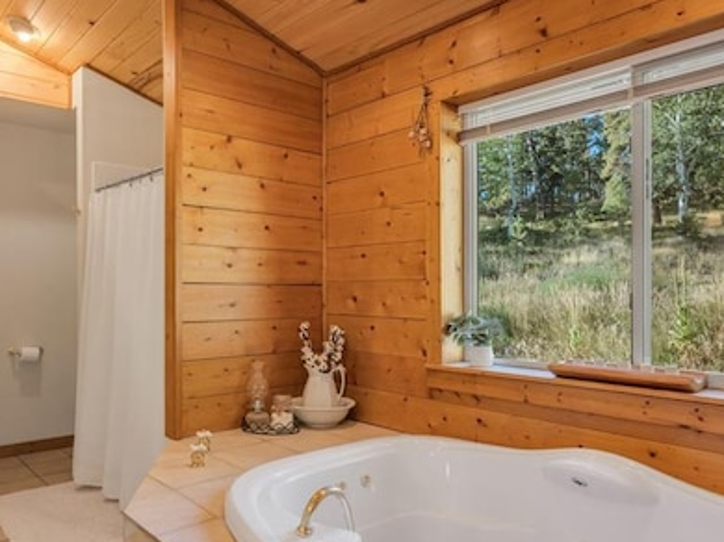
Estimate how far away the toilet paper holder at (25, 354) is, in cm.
379.3
